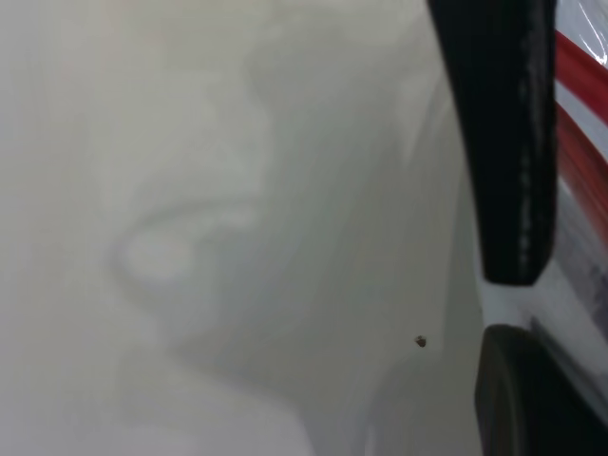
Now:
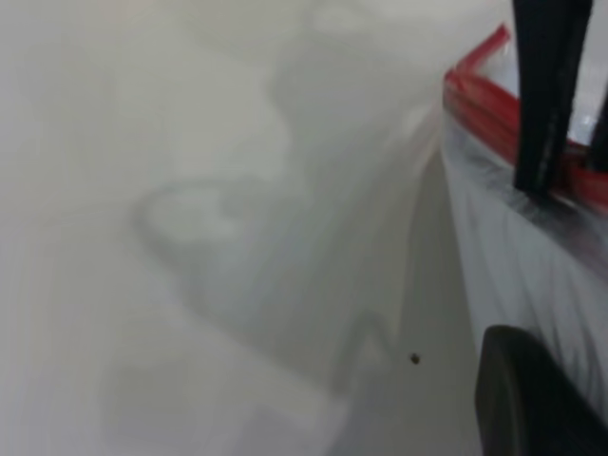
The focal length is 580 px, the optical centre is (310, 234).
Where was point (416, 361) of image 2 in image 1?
[422, 344]
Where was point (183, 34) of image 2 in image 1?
[133, 32]
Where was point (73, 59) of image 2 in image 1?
[22, 80]
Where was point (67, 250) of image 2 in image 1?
[45, 287]
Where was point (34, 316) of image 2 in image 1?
[21, 363]
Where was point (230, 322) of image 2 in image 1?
[223, 336]
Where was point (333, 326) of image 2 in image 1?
[331, 322]
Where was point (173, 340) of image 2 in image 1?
[166, 365]
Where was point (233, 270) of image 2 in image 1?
[219, 279]
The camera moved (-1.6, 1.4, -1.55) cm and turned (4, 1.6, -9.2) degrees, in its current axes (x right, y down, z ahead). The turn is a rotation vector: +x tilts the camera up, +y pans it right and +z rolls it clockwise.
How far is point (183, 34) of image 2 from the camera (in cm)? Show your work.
In image 1: (133, 32)
Lens distortion: small
Without the rotation = (133, 32) rotated by (-4, -1.6, 9.2) degrees = (151, 48)
Parallax in x = 151 - 183 = -32 px
Pixels from centre = 151 - 310 = -159 px
Depth = (focal length · move right - pixels from centre · move ahead) / parallax = (580 · (-1.6) - (-159) · (-1.55)) / (-32) = (-928 - 246.45) / (-32) = -1174.45 / (-32) = 36.7 cm
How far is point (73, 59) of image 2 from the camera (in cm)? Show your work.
In image 1: (22, 80)
Lens distortion: small
Without the rotation = (22, 80) rotated by (-4, -1.6, 9.2) degrees = (32, 76)
Parallax in x = 32 - 73 = -41 px
Pixels from centre = 32 - 310 = -278 px
Depth = (focal length · move right - pixels from centre · move ahead) / parallax = (580 · (-1.6) - (-278) · (-1.55)) / (-41) = (-928 - 430.9) / (-41) = -1358.9 / (-41) = 33.1 cm
